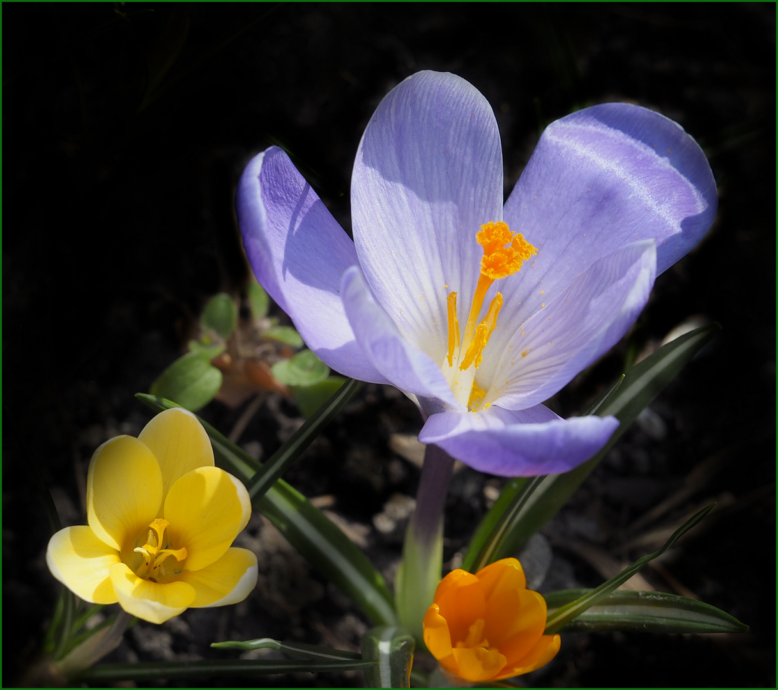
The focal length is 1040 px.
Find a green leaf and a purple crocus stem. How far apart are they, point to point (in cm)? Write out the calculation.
Green leaf: pixel (211, 668), depth ≈ 17.5 cm
Purple crocus stem: pixel (424, 542), depth ≈ 19.1 cm
Difference across the image ≈ 4.1 cm
Depth difference = 19.1 - 17.5 = 1.6 cm
Straight-line distance = √(difference across the image² + depth difference²) = √(4.1² + 1.6²) = 4.4 cm
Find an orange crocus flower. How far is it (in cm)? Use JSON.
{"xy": [488, 624], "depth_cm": 17.3}
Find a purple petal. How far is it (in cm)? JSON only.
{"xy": [427, 200], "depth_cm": 18.6}
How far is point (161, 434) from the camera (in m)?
0.169
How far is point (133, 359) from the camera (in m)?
0.243
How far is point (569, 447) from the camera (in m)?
0.148
